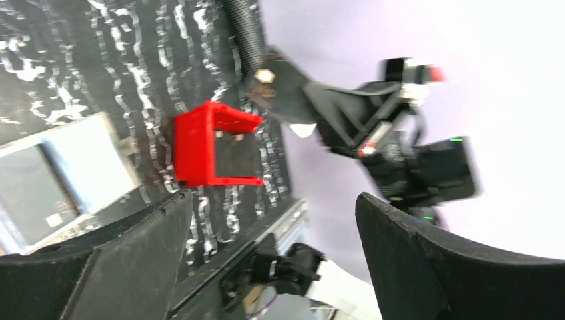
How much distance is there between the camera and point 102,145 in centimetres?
34.3

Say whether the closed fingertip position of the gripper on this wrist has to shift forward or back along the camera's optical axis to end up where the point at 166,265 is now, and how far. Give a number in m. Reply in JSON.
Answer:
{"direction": "back", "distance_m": 0.034}

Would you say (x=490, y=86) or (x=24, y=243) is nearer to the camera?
(x=24, y=243)

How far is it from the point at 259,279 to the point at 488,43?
0.632 m

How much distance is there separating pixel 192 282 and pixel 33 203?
0.863 ft

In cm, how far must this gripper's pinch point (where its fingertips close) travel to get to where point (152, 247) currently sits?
6.4

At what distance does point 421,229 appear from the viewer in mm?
92

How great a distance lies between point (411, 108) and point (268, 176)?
419mm

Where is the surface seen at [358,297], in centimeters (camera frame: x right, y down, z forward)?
(13.9, 23.2, 49.3)

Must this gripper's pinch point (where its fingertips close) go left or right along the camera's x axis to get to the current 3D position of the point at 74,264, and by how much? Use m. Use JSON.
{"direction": "left", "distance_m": 0.043}

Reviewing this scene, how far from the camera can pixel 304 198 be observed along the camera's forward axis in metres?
0.834

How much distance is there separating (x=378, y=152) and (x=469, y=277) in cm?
25.7

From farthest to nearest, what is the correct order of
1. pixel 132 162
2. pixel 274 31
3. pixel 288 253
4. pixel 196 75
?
pixel 274 31
pixel 288 253
pixel 196 75
pixel 132 162

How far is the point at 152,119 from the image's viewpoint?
415mm

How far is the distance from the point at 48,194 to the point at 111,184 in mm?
68

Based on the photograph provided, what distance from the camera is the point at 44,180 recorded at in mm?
285

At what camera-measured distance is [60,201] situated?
29.6cm

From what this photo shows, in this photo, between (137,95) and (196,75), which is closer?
(137,95)

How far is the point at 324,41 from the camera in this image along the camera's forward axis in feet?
2.246

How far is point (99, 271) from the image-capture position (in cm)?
7.3

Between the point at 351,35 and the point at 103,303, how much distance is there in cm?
69.9

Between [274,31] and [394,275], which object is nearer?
[394,275]

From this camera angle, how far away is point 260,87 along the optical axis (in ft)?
0.877

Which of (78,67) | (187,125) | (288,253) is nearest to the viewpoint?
(78,67)

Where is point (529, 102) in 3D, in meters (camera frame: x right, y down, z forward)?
(0.470, -0.113, 0.530)

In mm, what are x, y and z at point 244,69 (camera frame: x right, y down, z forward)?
(-70, -199, 611)

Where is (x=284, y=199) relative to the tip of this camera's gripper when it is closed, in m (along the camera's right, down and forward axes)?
(0.020, 0.077, 0.604)
